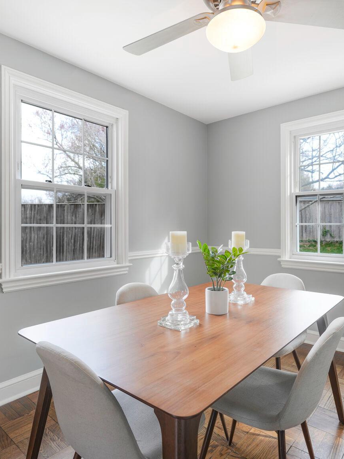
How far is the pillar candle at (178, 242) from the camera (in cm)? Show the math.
Edges: (177, 231), (177, 254)
Physical size ≈ 10.0 cm
Size in the image = 254 − 231 = 23 px
Focal length ≈ 310 px
Distance = focal length × physical size / size in the image = 310 × 10.0 / 23 = 134.8 cm
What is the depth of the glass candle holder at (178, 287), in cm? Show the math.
Edges: (178, 231), (178, 331)
Physical size ≈ 42.0 cm
Size in the image = 331 − 231 = 100 px
Distance = focal length × physical size / size in the image = 310 × 42.0 / 100 = 130.2 cm
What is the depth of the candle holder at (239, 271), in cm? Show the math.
Edges: (241, 231), (241, 304)
Physical size ≈ 40.7 cm
Size in the image = 304 − 231 = 73 px
Distance = focal length × physical size / size in the image = 310 × 40.7 / 73 = 172.8 cm
